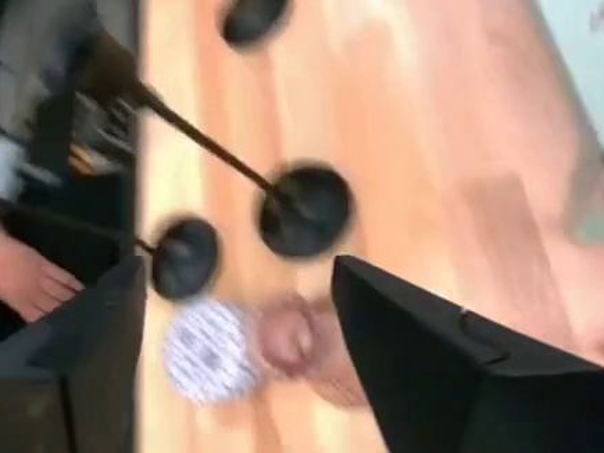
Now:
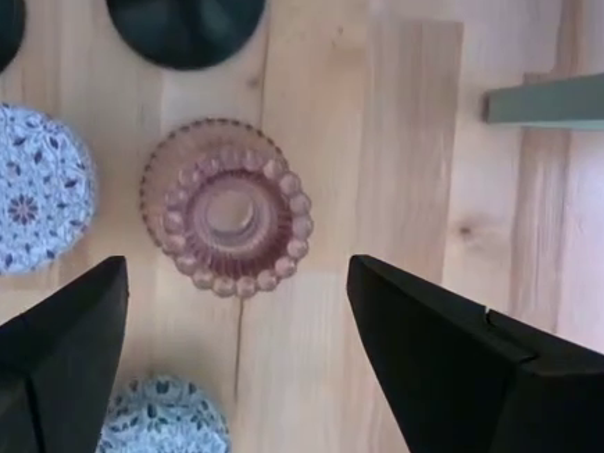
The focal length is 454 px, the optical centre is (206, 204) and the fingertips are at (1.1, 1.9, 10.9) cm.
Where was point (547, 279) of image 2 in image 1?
out of view
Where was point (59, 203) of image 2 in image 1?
[229, 354]
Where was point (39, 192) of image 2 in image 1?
[219, 348]
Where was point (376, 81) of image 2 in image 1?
[455, 235]
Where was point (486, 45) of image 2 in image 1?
[550, 182]
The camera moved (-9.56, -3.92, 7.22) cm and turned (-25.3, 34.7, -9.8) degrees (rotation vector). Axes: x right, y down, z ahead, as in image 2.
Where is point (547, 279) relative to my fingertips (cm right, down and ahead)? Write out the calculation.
Match in image 1: out of view, so can't triangulate
Depth: about 21.1 cm
Right of the camera: about 16.1 cm
Down from the camera: about 3.6 cm
Offset = (right, down, depth) - fingertips = (16.1, 3.6, 21.1) - (1.1, 1.9, 10.9) = (15.0, 1.7, 10.2) cm
Between the fingers? no
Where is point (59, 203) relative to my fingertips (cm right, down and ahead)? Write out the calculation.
Match in image 1: (229, 354)
Lens distortion: small
Without the rotation = (229, 354) rotated by (25.3, -34.7, 9.8) degrees = (-86, 125)
Disparity in x = -86 - 59 = -145 px
Pixels from centre = -86 - 206 = -292 px
Depth = (focal length * move right - pixels from centre * move ahead) / disparity = (454 * (-9.56) - (-292) * 7.22) / (-145) = (-4340.24 - (-2108.24)) / (-145) = -2232 / (-145) = 15.4 cm
Right of the camera = (x - centre x) * depth / focal length = (59 - 206) * 15.4 / 454 = -5.0 cm
Down from the camera = (y - centre y) * depth / focal length = (203 - 204) * 15.4 / 454 = 0.0 cm
Offset = (right, down, depth) - fingertips = (-5.0, 0.0, 15.4) - (1.1, 1.9, 10.9) = (-6.1, -1.9, 4.5) cm
Between the fingers? no
